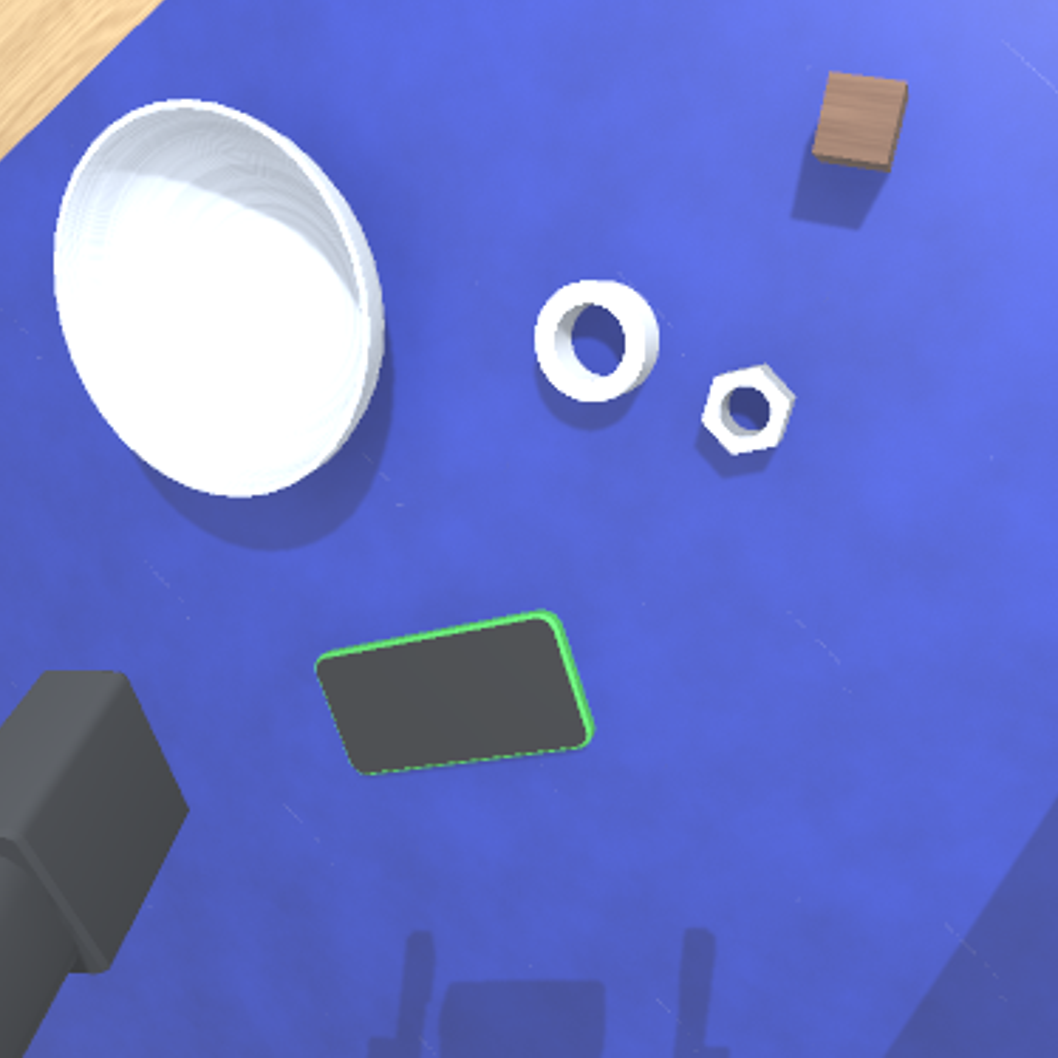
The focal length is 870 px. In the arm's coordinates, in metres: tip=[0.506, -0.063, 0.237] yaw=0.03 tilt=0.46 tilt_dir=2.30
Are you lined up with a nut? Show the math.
Nut: at (725, 420)
Spot straight below the gripper: (852, 407)
Gap right in the image ≈ -0.049 m
Gap up in the image ≈ -0.008 m
Image right, in the arm's axes = (cos(yaw), sin(yaw)) = (cos(0.03), sin(0.03)) = (1.000, 0.030)
Image up, in the arm's axes = (-sin(yaw), cos(yaw)) = (-0.030, 1.000)
Move = gap right × image right + gap up × image up = -0.049 × (1.000, 0.030) + (-0.008) × (-0.030, 1.000) = (-0.049, -0.009) m
Goal = tip + move = (0.506, -0.063) + (-0.049, -0.009) = (0.457, -0.072) m
Distance to move = √((-0.049)² + (-0.009)²) = 0.050 m
Lined up (within 0.02 m)? 0.050 ≥ 0.02, so no
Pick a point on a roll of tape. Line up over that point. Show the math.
Roll of tape: at (564, 352)
Spot straight below the gripper: (852, 407)
Gap right in the image ≈ -0.122 m
Gap up in the image ≈ 0.017 m
Image right, in the arm's axes = (cos(yaw), sin(yaw)) = (cos(0.03), sin(0.03)) = (1.000, 0.030)
Image up, in the arm's axes = (-sin(yaw), cos(yaw)) = (-0.030, 1.000)
Move = gap right × image right + gap up × image up = -0.122 × (1.000, 0.030) + 0.017 × (-0.030, 1.000) = (-0.123, 0.013) m
Goal = tip + move = (0.506, -0.063) + (-0.123, 0.013) = (0.383, -0.050) m
Distance to move = √((-0.123)² + 0.013²) = 0.124 m
Lined up already (within 0.02 m)? 0.124 ≥ 0.02, so no
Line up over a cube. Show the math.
Cube: at (861, 120)
Spot straight below the gripper: (852, 407)
Gap right in the image ≈ -0.003 m
Gap up in the image ≈ 0.103 m
Image right, in the arm's axes = (cos(yaw), sin(yaw)) = (cos(0.03), sin(0.03)) = (1.000, 0.030)
Image up, in the arm's axes = (-sin(yaw), cos(yaw)) = (-0.030, 1.000)
Move = gap right × image right + gap up × image up = -0.003 × (1.000, 0.030) + 0.103 × (-0.030, 1.000) = (-0.006, 0.103) m
Goal = tip + move = (0.506, -0.063) + (-0.006, 0.103) = (0.500, 0.040) m
Distance to move = √((-0.006)² + 0.103²) = 0.103 m
Lined up already (within 0.02 m)? 0.103 ≥ 0.02, so no
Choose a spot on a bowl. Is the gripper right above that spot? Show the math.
Bowl: at (216, 298)
Spot straight below the gripper: (852, 407)
Gap right in the image ≈ -0.310 m
Gap up in the image ≈ 0.033 m
Image right, in the arm's axes = (cos(yaw), sin(yaw)) = (cos(0.03), sin(0.03)) = (1.000, 0.030)
Image up, in the arm's axes = (-sin(yaw), cos(yaw)) = (-0.030, 1.000)
Move = gap right × image right + gap up × image up = -0.310 × (1.000, 0.030) + 0.033 × (-0.030, 1.000) = (-0.311, 0.024) m
Goal = tip + move = (0.506, -0.063) + (-0.311, 0.024) = (0.195, -0.039) m
Distance to move = √((-0.311)² + 0.024²) = 0.312 m
Lined up (within 0.02 m)? 0.312 ≥ 0.02, so no
